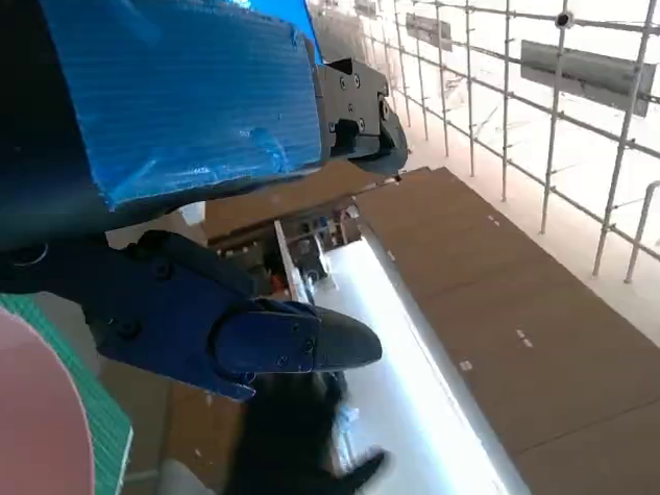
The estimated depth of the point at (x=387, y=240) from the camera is 2.96 meters.
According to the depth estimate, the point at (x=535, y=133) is 3.26 meters from the camera.
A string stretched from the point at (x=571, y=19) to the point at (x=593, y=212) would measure 1.28 meters.
